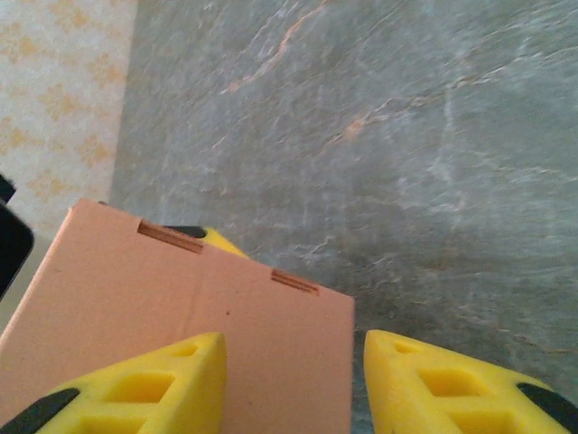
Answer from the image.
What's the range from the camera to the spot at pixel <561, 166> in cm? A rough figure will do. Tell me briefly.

About 14 centimetres from the camera.

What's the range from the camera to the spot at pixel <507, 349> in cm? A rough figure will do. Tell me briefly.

About 15 centimetres from the camera.

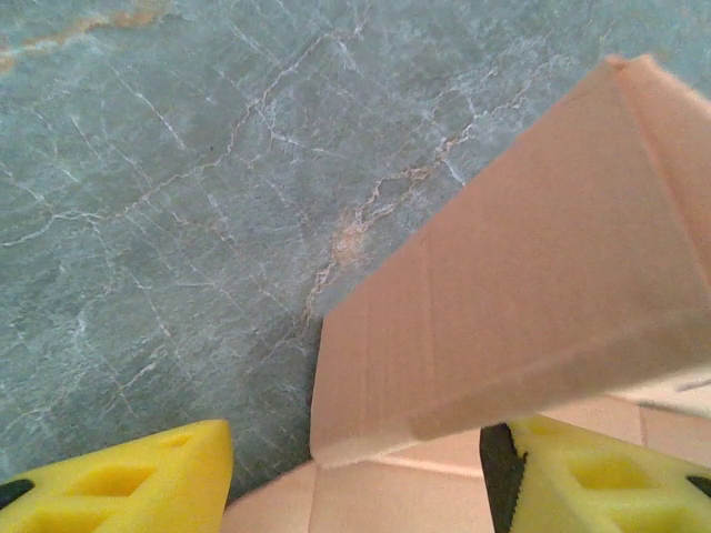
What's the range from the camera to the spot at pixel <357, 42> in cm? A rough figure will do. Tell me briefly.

About 18 centimetres from the camera.

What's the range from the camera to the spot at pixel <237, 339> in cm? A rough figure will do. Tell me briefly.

About 13 centimetres from the camera.

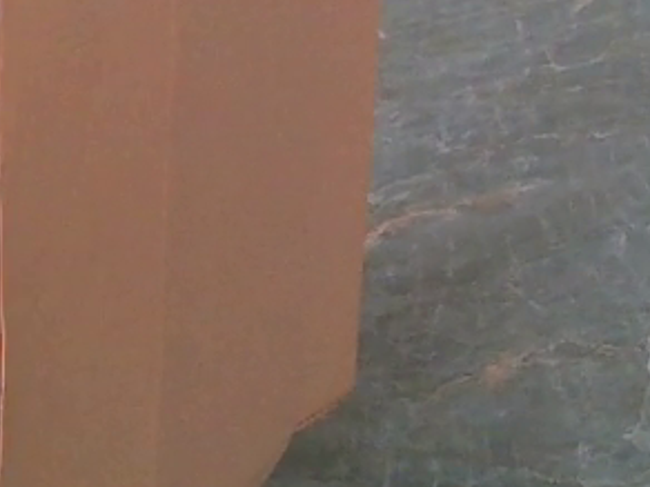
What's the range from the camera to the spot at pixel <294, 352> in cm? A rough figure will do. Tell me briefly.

About 25 centimetres from the camera.

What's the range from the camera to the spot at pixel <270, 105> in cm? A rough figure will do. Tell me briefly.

About 21 centimetres from the camera.

